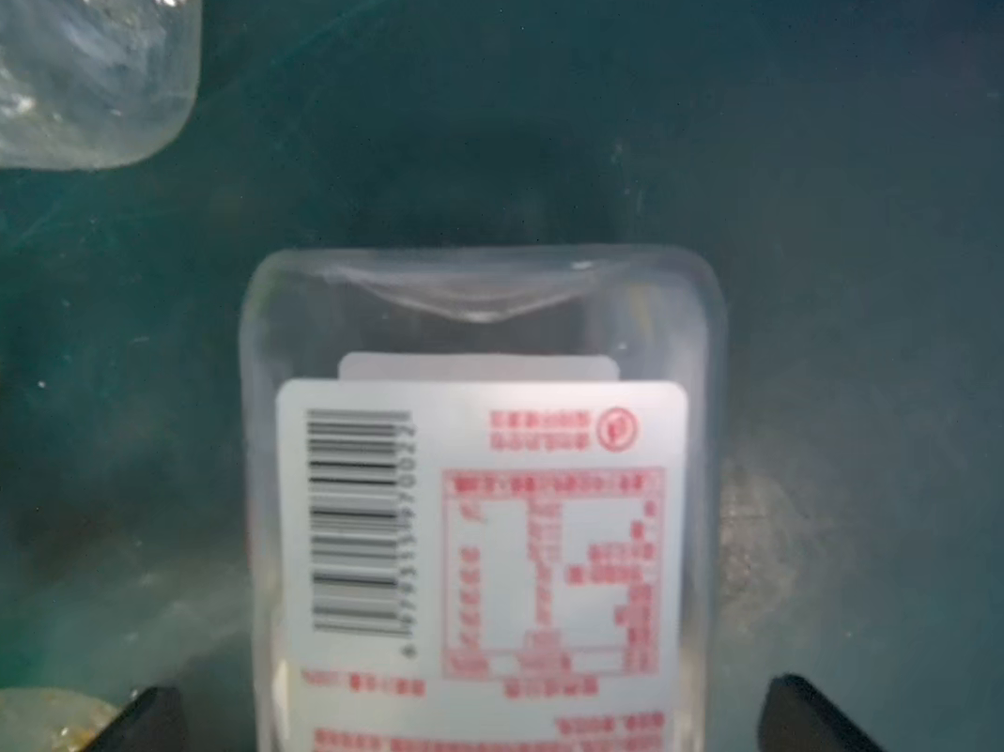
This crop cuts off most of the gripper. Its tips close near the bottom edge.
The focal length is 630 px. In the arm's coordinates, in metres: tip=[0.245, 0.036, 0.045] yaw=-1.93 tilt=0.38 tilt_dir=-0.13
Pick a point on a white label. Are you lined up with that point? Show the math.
White label: at (478, 504)
Spot straight below the gripper: (448, 717)
Offset right in the image ≈ 0.005 m
Offset up in the image ≈ 0.034 m
Image right, in the arm's axes = (cos(yaw), sin(yaw)) = (cos(-1.93), sin(-1.93)) = (-0.352, -0.936)
Image up, in the arm's axes = (-sin(yaw), cos(yaw)) = (0.936, -0.352)
Move = offset right · image right + offset up · image up = 0.005 · (-0.352, -0.936) + 0.034 · (0.936, -0.352) = (0.030, -0.017) m
Goal = tip + move = (0.245, 0.036) + (0.030, -0.017) = (0.275, 0.019) m
Distance to move = √(0.030² + (-0.017)²) = 0.034 m
Lined up (within 0.02 m)? 0.034 ≥ 0.02, so no
